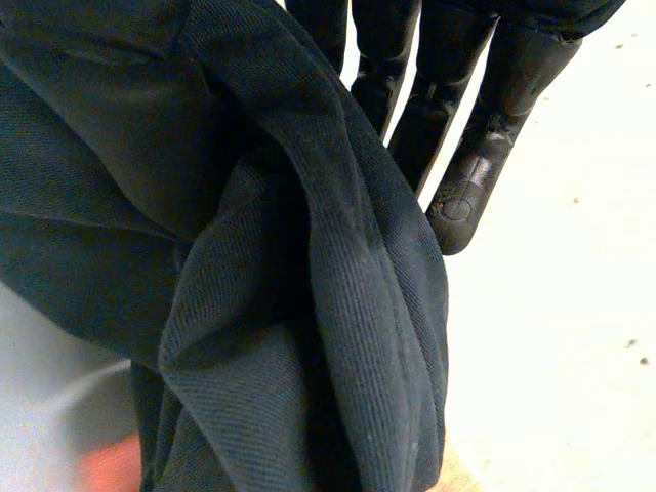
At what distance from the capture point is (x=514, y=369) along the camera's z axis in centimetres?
49.3

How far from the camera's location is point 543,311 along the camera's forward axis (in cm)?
47.7

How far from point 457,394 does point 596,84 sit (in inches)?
15.69

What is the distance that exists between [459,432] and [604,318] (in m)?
0.210

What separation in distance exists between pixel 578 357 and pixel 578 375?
0.073 ft

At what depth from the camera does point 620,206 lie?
0.442 metres

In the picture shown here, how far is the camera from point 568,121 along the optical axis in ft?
1.486

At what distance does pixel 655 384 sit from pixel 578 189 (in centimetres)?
23.3

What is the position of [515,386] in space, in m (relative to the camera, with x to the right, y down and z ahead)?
(0.235, 0.178, 0.494)

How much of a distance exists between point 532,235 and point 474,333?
139 mm

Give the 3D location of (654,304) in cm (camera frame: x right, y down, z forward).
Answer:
(36.2, 6.8, 43.8)

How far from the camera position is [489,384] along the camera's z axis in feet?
1.653

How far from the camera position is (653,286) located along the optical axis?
438 millimetres

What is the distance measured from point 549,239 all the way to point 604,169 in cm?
9.4

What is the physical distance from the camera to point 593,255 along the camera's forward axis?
1.492 feet

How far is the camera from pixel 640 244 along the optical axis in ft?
1.439

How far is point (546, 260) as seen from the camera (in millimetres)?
472

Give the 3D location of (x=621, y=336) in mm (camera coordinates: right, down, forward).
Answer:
(336, 106, 451)
